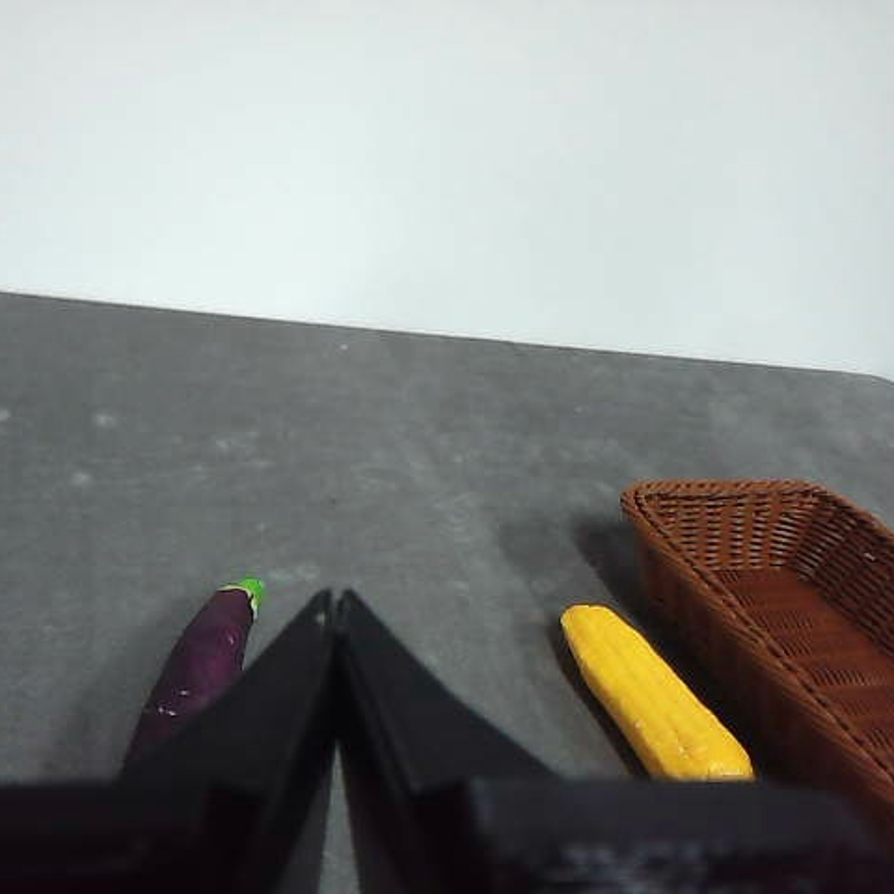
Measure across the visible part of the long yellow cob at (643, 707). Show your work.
Real span ≈ 3.7 cm
Edges: (620, 729), (677, 678)
Span in pixels = √((677 - 620)² + (729 - 678)²) = 76 px
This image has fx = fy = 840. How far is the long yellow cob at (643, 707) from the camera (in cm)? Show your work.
Distance = focal length · real span / span in pixels = 840 · 3.7 / 76 = 40.9 cm
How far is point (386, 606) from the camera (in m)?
0.477
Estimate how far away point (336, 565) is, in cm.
49.8
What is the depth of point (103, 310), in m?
0.718
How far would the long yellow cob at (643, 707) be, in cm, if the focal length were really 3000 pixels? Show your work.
Distance = focal length · real span / span in pixels = 3000 · 3.7 / 76 = 146.1 cm
